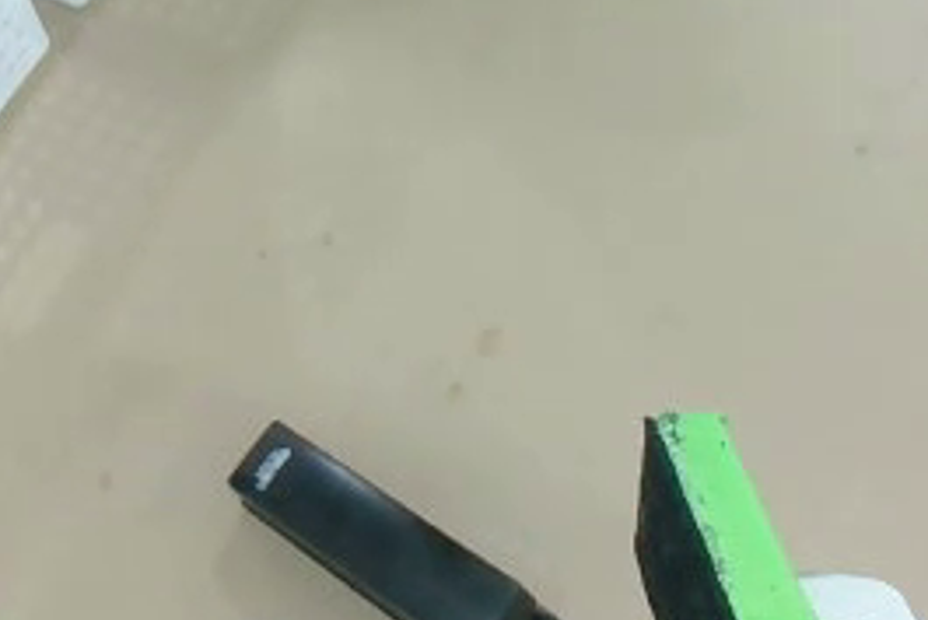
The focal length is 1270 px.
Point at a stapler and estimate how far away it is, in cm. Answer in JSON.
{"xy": [393, 555], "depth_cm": 39.0}
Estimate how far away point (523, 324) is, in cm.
46.2
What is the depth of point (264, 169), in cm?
51.3
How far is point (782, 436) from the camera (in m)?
0.424
